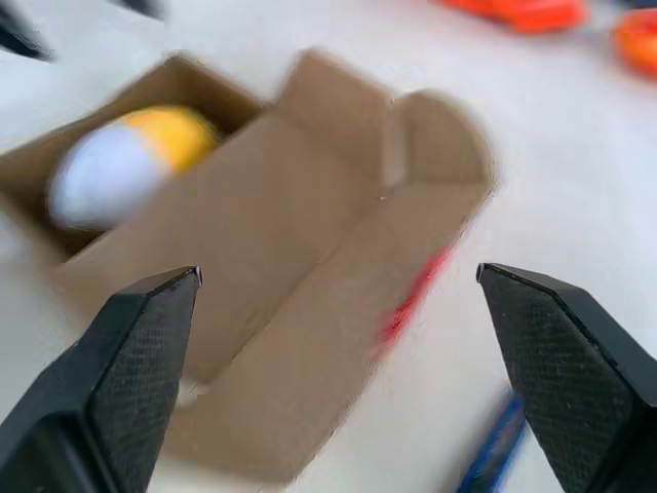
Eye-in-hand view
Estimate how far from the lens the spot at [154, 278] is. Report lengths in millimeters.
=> about 98 millimeters
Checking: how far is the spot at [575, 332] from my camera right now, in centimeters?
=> about 6.6 centimeters
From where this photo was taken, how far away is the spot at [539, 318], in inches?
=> about 3.0 inches
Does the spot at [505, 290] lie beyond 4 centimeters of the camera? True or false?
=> true
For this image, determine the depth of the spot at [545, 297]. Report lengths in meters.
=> about 0.074 meters
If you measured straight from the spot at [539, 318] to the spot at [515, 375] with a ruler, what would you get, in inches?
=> about 0.7 inches
